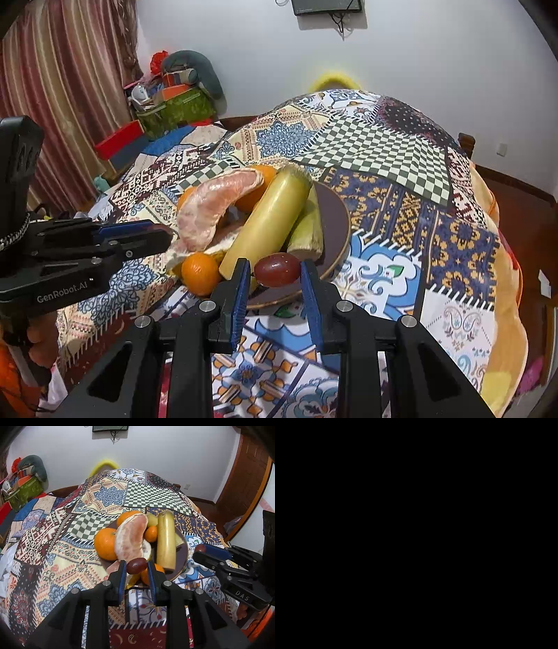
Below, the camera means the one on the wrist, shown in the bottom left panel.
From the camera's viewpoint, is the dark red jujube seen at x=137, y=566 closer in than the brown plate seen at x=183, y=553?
yep
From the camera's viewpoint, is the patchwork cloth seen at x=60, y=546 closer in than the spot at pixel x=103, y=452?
yep
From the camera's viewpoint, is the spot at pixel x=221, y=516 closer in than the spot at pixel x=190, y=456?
nope
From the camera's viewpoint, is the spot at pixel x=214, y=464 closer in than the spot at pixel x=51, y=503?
nope
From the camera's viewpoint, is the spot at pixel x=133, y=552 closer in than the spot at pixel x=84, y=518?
yep
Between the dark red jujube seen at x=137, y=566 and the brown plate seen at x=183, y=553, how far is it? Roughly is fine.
It's about 13 cm.
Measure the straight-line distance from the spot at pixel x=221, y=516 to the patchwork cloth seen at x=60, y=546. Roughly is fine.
About 229 cm apart.
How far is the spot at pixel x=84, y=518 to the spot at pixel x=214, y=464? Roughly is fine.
Close to 204 cm.
